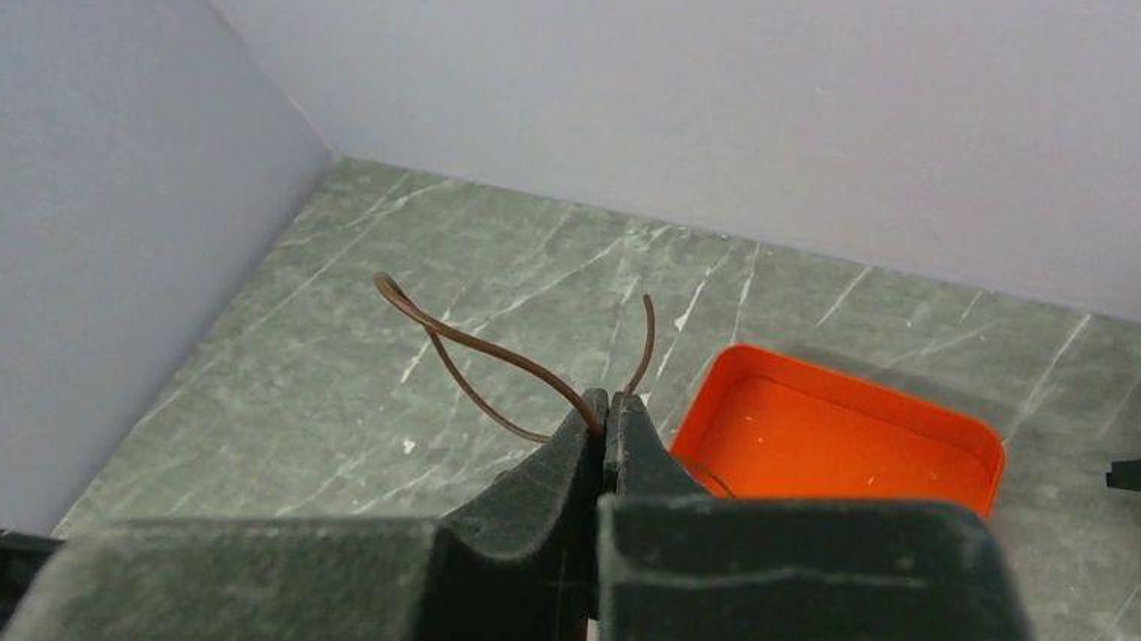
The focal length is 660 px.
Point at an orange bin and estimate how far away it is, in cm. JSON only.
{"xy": [799, 431], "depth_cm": 46.3}
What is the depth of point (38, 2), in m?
0.546
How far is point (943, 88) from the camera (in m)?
0.363
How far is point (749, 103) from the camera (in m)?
0.437
